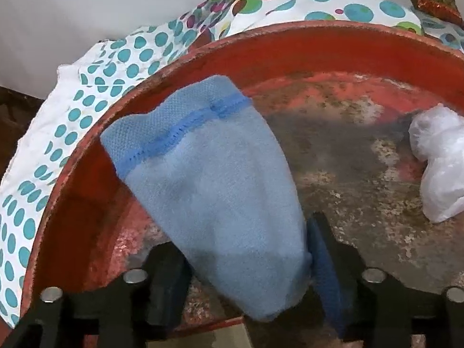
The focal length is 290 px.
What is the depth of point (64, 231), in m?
0.119
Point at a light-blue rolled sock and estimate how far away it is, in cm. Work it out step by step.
Pixel: (217, 193)
Edge pixels: (169, 238), (285, 157)
Span in the image = √((285 − 169)² + (238 − 157)²) = 141 px
Real span ≈ 5.2 cm
Distance = focal length × real span ÷ span in the image = 290 × 5.2 ÷ 141 = 10.7 cm
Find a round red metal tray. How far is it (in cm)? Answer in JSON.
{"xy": [350, 46], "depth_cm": 18.3}
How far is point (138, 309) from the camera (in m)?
0.066
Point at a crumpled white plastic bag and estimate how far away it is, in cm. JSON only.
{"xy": [452, 174], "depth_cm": 11.6}
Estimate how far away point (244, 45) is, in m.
0.174
